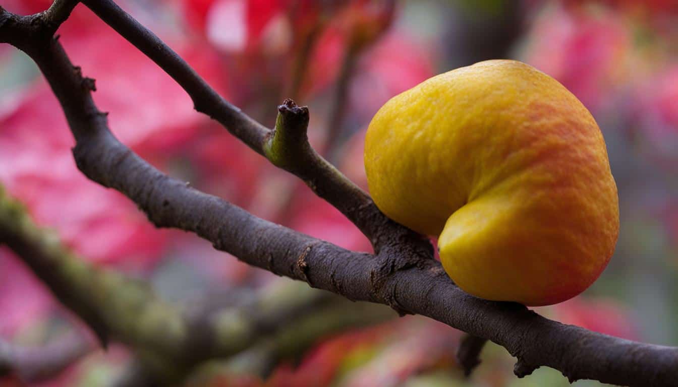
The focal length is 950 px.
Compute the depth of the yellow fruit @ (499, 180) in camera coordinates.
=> Roughly 21.4 cm.
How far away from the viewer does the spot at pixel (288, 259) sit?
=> Roughly 25.0 cm.
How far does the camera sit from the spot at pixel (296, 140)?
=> Roughly 23.6 cm.
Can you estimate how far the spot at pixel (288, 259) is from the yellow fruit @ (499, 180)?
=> Roughly 6.4 cm.
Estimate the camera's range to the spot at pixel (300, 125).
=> Roughly 23.0 cm.
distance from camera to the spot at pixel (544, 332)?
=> Roughly 21.2 cm.
